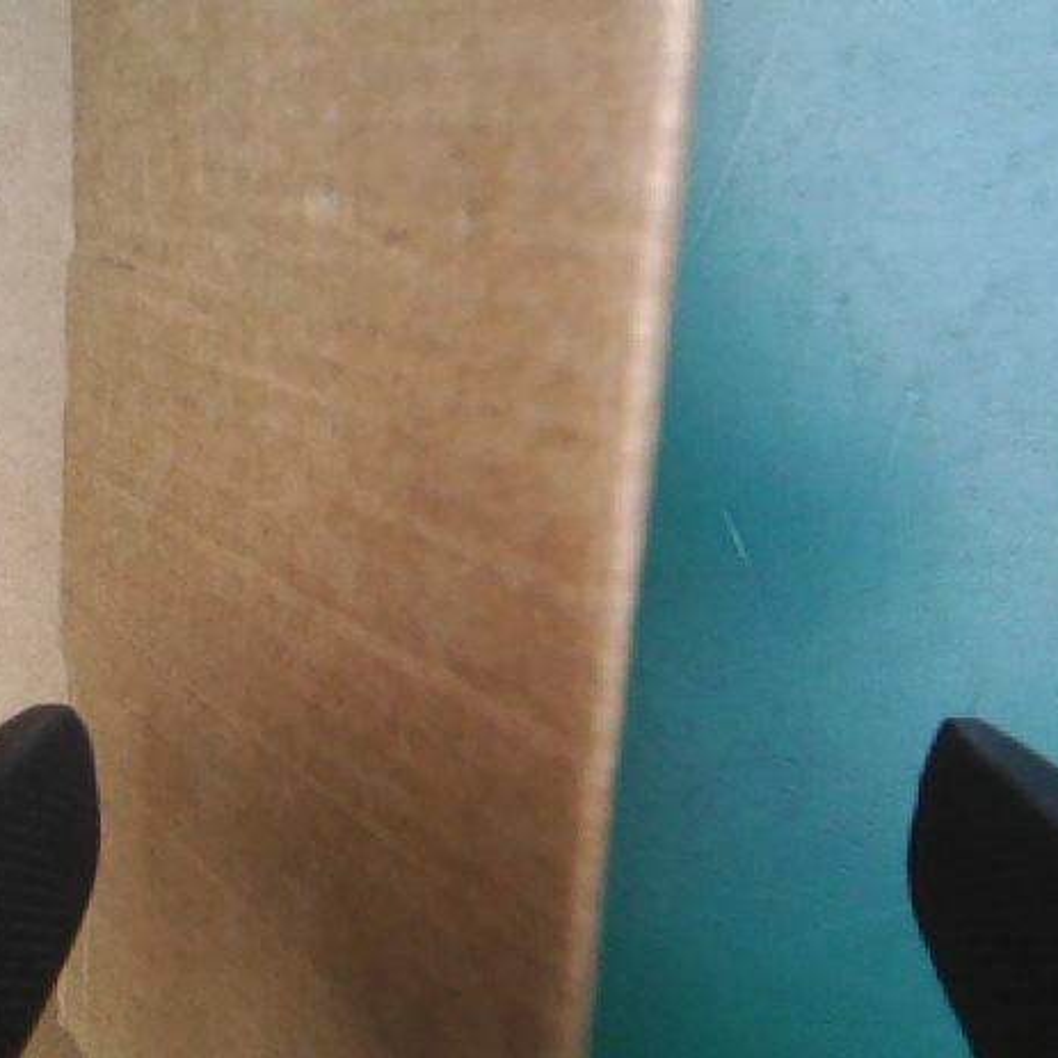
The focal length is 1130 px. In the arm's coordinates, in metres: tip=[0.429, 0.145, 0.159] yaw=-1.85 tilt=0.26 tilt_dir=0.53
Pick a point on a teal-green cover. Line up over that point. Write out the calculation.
Teal-green cover: at (942, 490)
Going straight down, the gripper lands at: (583, 605)
Error right in the picture ~ 0.057 m
Error up in the picture ~ 0.023 m
Picture right, in the arm's axes = (cos(yaw), sin(yaw)) = (cos(-1.85), sin(-1.85)) = (-0.276, -0.961)
Picture up, in the arm's axes = (-sin(yaw), cos(yaw)) = (0.961, -0.276)
Move = error right * picture right + error up * picture up = 0.057 * (-0.276, -0.961) + 0.023 * (0.961, -0.276) = (0.006, -0.061) m
New position = tip + move = (0.429, 0.145) + (0.006, -0.061) = (0.435, 0.084) m
Distance to move = sqrt(0.006**2 + (-0.061)**2) = 0.061 m
Already lined up (within 0.02 m)? 0.061 >= 0.02, so no
